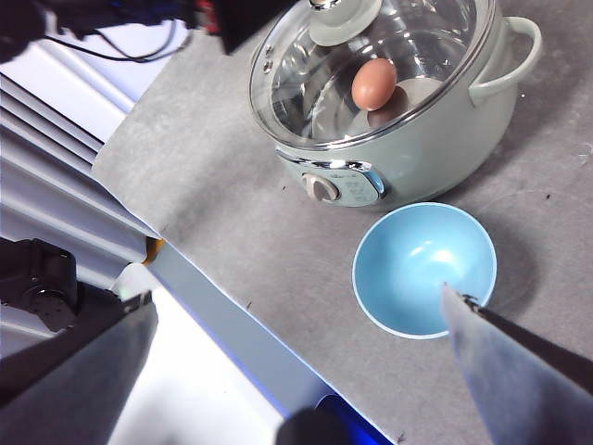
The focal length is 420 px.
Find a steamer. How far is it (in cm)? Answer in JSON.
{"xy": [408, 130], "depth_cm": 32.8}
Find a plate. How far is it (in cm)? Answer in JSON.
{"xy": [425, 269], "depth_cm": 39.5}
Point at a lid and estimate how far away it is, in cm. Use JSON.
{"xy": [371, 65], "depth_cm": 43.3}
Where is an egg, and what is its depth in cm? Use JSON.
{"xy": [375, 83], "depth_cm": 42.7}
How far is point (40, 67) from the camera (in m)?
1.288
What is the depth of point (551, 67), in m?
0.431
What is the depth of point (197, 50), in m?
0.832
